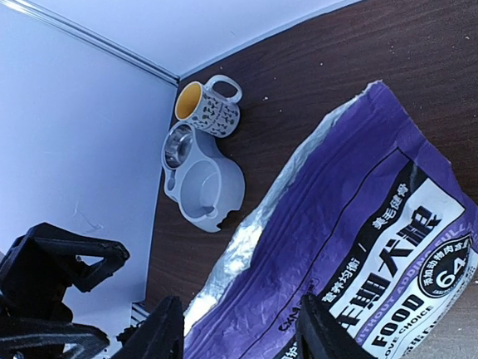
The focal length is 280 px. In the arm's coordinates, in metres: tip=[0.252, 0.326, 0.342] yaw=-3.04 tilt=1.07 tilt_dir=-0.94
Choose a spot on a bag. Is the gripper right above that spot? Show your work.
Bag: at (372, 228)
Where the gripper would land: (343, 290)
Gap right in the picture ≈ 0.025 m
Gap up in the picture ≈ 0.036 m
Picture right, in the arm's axes = (cos(yaw), sin(yaw)) = (cos(-3.04), sin(-3.04)) = (-0.995, -0.101)
Picture up, in the arm's axes = (-sin(yaw), cos(yaw)) = (0.101, -0.995)
Move = gap right × picture right + gap up × picture up = 0.025 × (-0.995, -0.101) + 0.036 × (0.101, -0.995) = (-0.021, -0.038) m
Target = tip + move = (0.252, 0.326) + (-0.021, -0.038) = (0.231, 0.288) m
Length of the move = √((-0.021)² + (-0.038)²) = 0.043 m
Lined up (within 0.02 m)? 0.043 ≥ 0.02, so no
